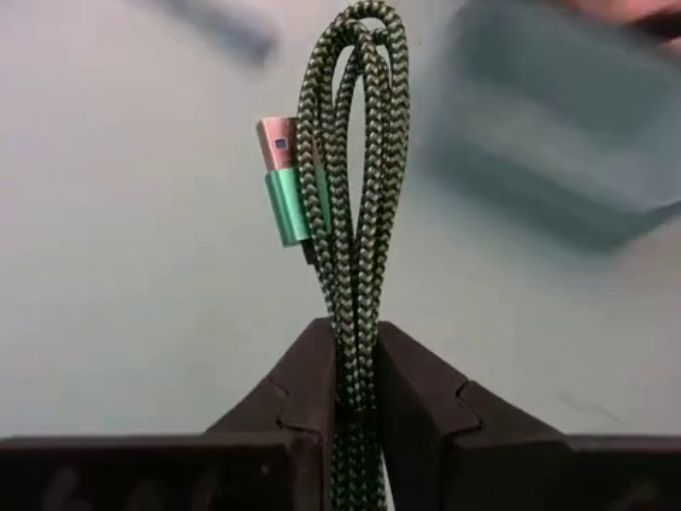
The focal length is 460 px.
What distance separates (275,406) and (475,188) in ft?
1.104

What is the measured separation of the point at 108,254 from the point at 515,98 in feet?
1.143

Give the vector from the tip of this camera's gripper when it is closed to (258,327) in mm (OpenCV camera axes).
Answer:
(-51, 21, 152)

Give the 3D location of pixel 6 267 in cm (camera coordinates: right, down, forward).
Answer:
(-19.0, 0.7, 24.7)

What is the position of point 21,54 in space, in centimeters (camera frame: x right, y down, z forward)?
(-25.4, -16.0, 34.9)

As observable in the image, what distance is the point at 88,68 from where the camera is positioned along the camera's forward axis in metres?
0.356

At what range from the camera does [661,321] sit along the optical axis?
335 mm

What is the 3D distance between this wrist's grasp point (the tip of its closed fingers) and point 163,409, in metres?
0.158

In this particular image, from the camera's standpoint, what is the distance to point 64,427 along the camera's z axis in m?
0.209

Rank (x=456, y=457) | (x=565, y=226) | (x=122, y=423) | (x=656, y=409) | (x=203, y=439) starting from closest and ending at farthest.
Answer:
(x=203, y=439), (x=456, y=457), (x=122, y=423), (x=656, y=409), (x=565, y=226)

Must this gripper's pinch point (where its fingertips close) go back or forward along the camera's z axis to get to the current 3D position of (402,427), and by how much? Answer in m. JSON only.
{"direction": "back", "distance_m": 0.029}

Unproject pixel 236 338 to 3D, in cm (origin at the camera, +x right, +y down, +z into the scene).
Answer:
(-5.9, 4.7, 25.5)

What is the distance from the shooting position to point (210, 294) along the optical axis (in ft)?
0.877

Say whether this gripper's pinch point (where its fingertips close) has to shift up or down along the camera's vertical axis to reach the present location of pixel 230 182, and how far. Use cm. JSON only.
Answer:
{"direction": "up", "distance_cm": 7.2}

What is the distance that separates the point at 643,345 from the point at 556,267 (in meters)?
0.073

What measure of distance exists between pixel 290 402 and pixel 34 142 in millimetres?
327

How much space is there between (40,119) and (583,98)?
421 millimetres

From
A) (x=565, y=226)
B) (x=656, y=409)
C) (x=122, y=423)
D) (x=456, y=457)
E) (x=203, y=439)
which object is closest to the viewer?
(x=203, y=439)

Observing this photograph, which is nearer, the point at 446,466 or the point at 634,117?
the point at 446,466

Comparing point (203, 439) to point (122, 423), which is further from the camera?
point (122, 423)

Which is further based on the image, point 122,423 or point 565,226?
point 565,226

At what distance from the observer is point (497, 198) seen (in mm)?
370

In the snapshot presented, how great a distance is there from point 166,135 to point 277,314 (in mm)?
166

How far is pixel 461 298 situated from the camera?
0.306 metres

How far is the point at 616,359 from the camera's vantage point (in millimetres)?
306

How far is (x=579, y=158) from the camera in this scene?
41.0 centimetres

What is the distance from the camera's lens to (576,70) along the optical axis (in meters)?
0.376
